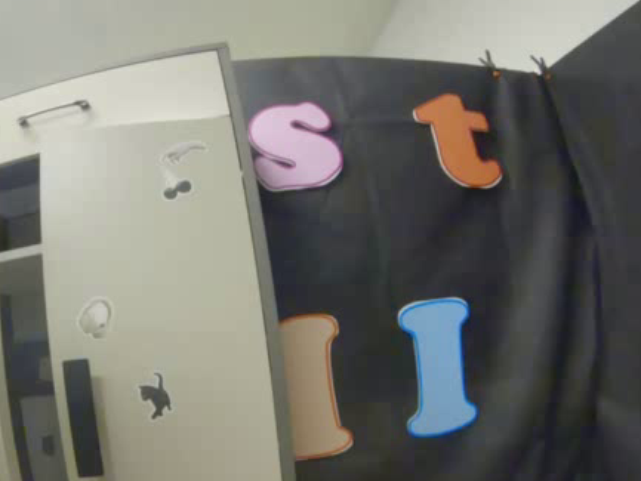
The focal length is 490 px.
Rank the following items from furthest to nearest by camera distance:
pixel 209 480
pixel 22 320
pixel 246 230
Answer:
pixel 22 320
pixel 246 230
pixel 209 480

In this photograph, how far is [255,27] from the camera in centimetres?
231.2

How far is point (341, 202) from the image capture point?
3.311ft

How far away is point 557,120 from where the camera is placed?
119.0cm

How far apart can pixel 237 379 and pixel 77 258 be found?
24.0 cm

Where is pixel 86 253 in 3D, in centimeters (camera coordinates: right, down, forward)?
(-25.5, 0.8, 48.1)

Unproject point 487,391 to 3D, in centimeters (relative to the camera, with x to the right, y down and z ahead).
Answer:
(37.7, 34.0, 94.1)

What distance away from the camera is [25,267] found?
0.623 meters

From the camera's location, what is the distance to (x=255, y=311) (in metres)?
0.539

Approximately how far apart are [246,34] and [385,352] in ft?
6.941

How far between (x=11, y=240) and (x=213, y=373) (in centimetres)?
61.9

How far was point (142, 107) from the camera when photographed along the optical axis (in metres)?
0.638

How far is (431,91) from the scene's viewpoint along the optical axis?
3.805 ft

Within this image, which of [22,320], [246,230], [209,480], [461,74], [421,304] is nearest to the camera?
[209,480]

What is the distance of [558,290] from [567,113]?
22.20 inches

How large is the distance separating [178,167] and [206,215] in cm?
7.8

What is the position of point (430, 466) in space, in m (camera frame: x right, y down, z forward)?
(0.258, 0.517, 0.884)

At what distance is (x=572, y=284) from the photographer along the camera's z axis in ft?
3.369

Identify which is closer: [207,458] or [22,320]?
[207,458]

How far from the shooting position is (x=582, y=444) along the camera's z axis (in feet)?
3.065

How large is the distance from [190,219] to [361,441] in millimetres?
636

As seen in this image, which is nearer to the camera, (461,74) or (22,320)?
(22,320)
